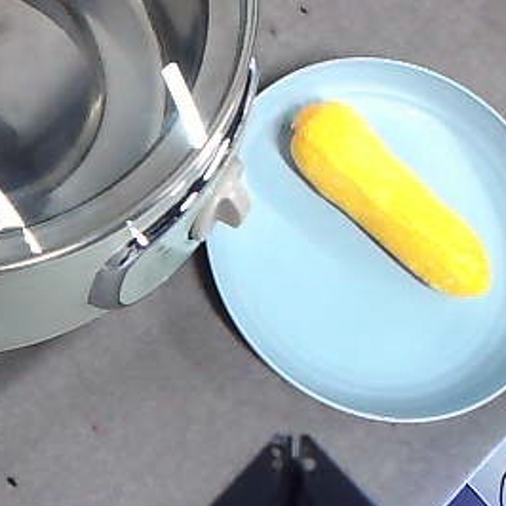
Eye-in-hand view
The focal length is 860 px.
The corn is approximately 38 millimetres in width.
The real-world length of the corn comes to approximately 134 millimetres.
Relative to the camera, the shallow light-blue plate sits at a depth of 449 millimetres.
